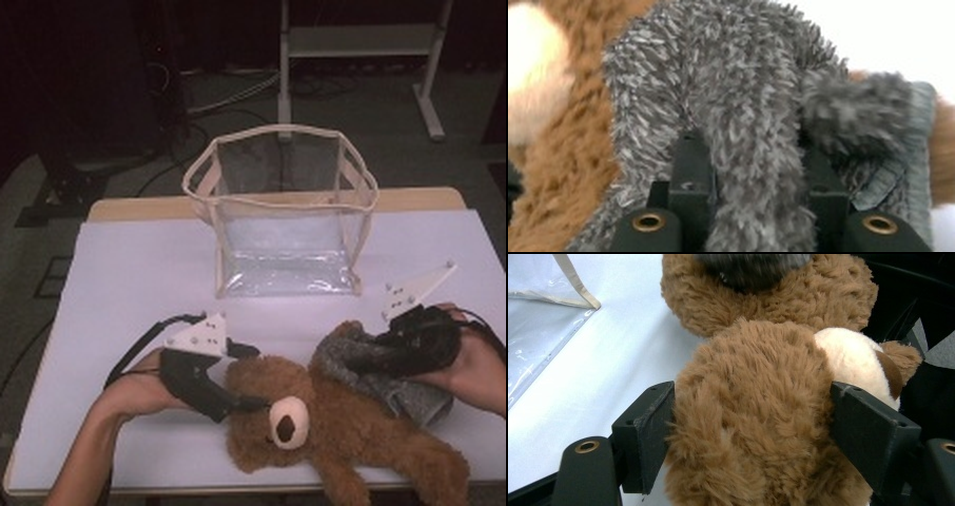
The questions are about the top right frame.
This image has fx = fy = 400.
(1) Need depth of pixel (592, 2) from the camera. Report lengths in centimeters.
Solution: 17.6 centimeters
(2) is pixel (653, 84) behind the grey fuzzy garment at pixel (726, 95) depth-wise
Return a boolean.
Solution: True
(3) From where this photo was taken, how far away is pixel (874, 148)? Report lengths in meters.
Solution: 0.096 meters
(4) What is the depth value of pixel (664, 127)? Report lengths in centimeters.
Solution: 10.5 centimeters
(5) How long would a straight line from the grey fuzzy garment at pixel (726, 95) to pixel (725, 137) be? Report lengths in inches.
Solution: 0.5 inches
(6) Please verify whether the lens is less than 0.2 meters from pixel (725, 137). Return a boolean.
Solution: True
